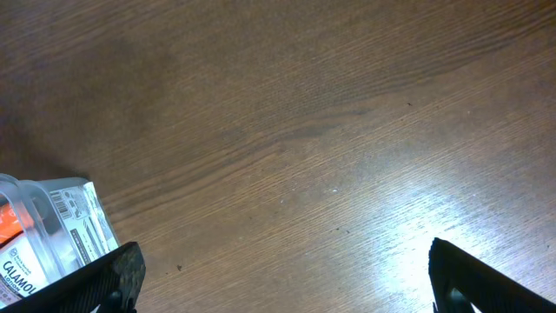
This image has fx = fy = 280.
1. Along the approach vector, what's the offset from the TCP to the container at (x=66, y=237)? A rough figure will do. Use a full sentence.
Ignoring sideways offset, the container is ahead of the fingertips along the tool axis by 89mm.
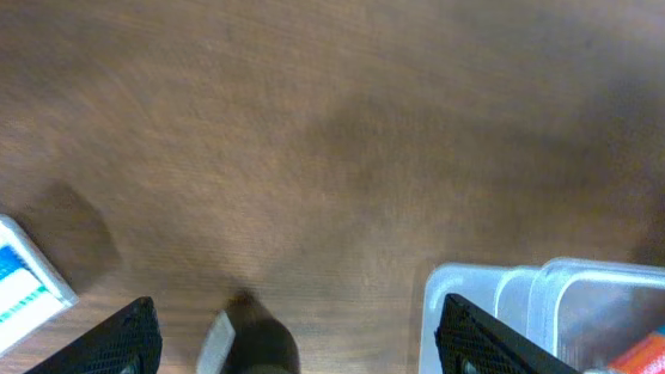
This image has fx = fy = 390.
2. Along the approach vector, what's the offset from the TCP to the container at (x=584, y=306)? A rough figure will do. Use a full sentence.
Ignoring sideways offset, the container at (x=584, y=306) is ahead of the fingertips along the tool axis by 144mm.
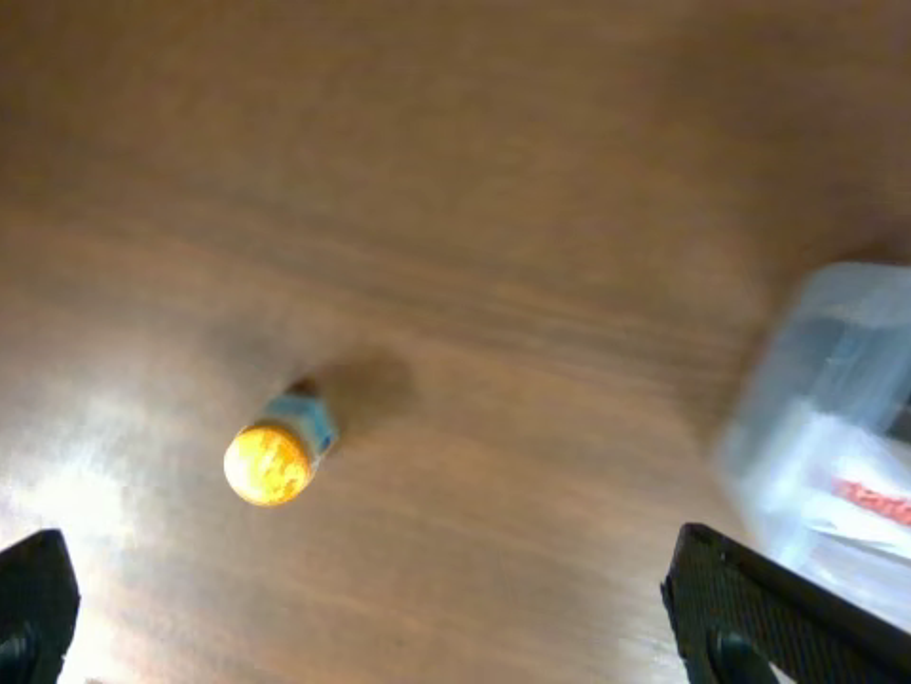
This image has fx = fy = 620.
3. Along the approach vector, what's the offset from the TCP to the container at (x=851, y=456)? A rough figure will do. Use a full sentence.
Ignoring sideways offset, the container at (x=851, y=456) is ahead of the fingertips along the tool axis by 147mm.
